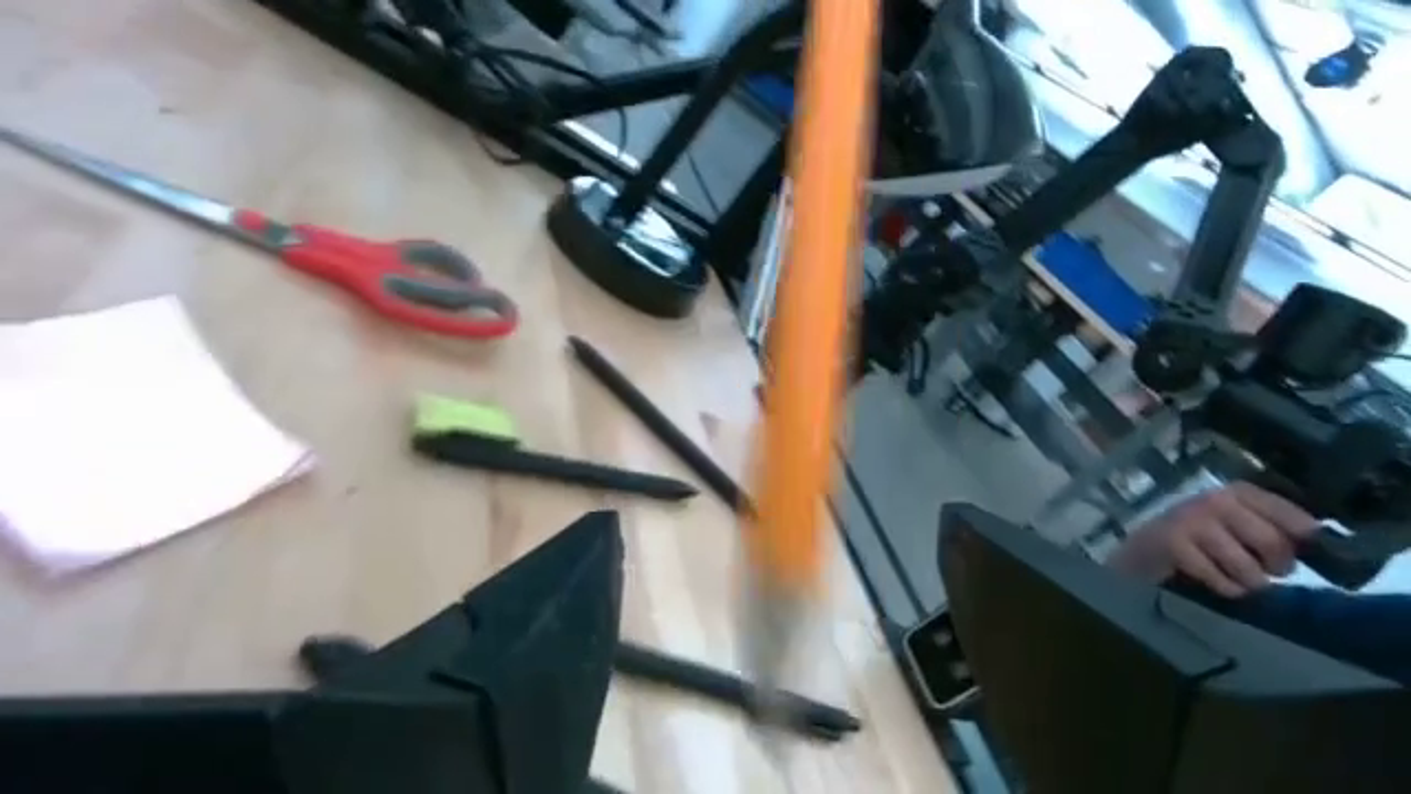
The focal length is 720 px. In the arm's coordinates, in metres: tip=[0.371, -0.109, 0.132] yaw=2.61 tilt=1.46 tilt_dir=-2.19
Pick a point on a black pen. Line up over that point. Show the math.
Black pen: pixel (453, 448)
Spot straight below the gripper: below the image
Gap right in the image ≈ -0.042 m
Gap up in the image ≈ 0.144 m
Image right, in the arm's axes = (cos(yaw), sin(yaw)) = (cos(2.61), sin(2.61)) = (-0.862, 0.507)
Image up, in the arm's axes = (-sin(yaw), cos(yaw)) = (-0.507, -0.862)
Move = gap right × image right + gap up × image up = -0.042 × (-0.862, 0.507) + 0.144 × (-0.507, -0.862) = (-0.037, -0.145) m
Target = tip + move = (0.371, -0.109) + (-0.037, -0.145) = (0.334, -0.254) m
Length of the move = √((-0.037)² + (-0.145)²) = 0.150 m
Lined up before the move (within 0.02 m)? 0.150 ≥ 0.02, so no
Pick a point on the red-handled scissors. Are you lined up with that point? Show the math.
Red-handled scissors: pixel (413, 276)
Spot straight below the gripper: below the image
Gap right in the image ≈ -0.097 m
Gap up in the image ≈ 0.226 m
Image right, in the arm's axes = (cos(yaw), sin(yaw)) = (cos(2.61), sin(2.61)) = (-0.862, 0.507)
Image up, in the arm's axes = (-sin(yaw), cos(yaw)) = (-0.507, -0.862)
Move = gap right × image right + gap up × image up = -0.097 × (-0.862, 0.507) + 0.226 × (-0.507, -0.862) = (-0.031, -0.244) m
Target = tip + move = (0.371, -0.109) + (-0.031, -0.244) = (0.340, -0.353) m
Length of the move = √((-0.031)² + (-0.244)²) = 0.246 m
Lined up (within 0.02 m)? 0.246 ≥ 0.02, so no
